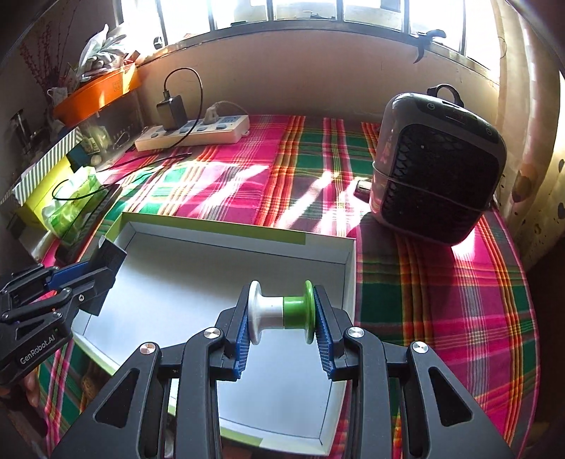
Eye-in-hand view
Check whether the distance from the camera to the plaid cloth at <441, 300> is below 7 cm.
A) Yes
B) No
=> B
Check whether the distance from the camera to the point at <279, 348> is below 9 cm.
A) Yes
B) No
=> B
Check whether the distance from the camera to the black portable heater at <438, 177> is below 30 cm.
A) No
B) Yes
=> B
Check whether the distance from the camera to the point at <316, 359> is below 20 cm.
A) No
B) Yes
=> B
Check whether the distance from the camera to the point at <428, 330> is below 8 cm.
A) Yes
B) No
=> B
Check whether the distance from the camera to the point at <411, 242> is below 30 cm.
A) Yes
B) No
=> A
